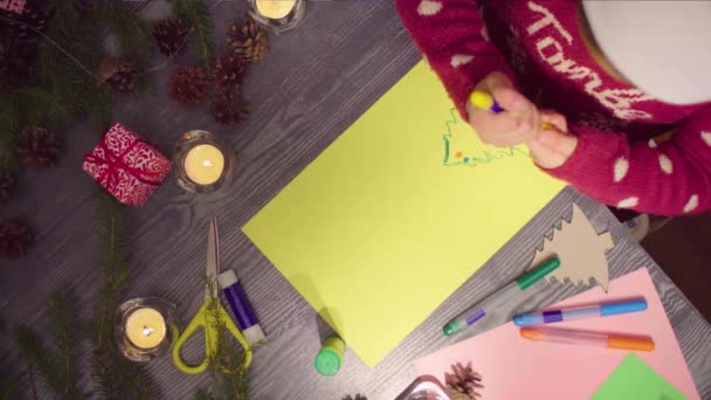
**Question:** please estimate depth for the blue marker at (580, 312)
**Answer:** 767 millimeters

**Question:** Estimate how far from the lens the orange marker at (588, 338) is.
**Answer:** 768 millimeters

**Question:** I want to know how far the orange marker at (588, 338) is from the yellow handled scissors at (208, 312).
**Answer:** 420 millimeters

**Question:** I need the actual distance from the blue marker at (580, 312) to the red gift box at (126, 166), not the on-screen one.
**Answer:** 517 millimeters

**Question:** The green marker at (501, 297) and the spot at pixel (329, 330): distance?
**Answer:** 195 millimeters

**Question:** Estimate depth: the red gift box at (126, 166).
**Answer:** 731 millimeters

